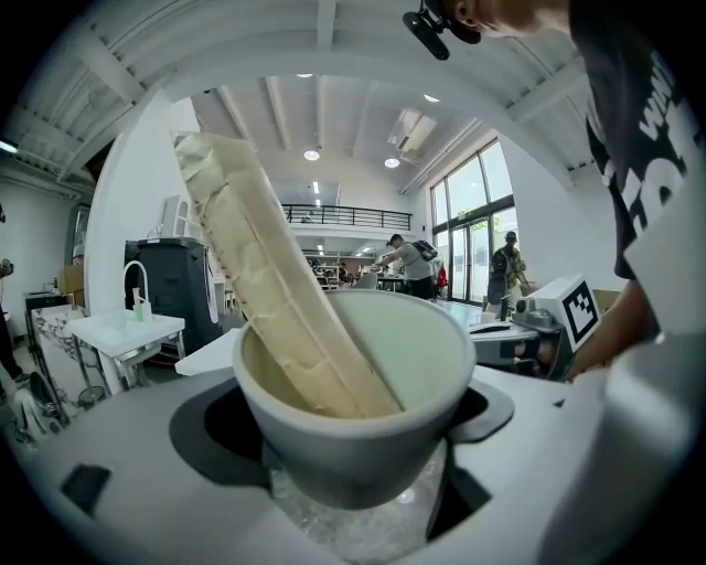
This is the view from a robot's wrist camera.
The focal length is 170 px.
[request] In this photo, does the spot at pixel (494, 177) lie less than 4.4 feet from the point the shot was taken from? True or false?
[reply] False
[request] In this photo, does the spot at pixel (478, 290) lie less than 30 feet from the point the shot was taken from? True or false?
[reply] True
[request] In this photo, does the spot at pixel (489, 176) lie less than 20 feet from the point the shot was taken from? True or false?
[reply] True
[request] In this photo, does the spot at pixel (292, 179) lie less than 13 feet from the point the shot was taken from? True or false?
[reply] False
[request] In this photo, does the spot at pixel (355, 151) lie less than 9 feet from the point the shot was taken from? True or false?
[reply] False
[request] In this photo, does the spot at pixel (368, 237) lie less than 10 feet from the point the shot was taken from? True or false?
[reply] False
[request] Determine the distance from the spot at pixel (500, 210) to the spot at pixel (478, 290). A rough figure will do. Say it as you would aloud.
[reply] Seven feet
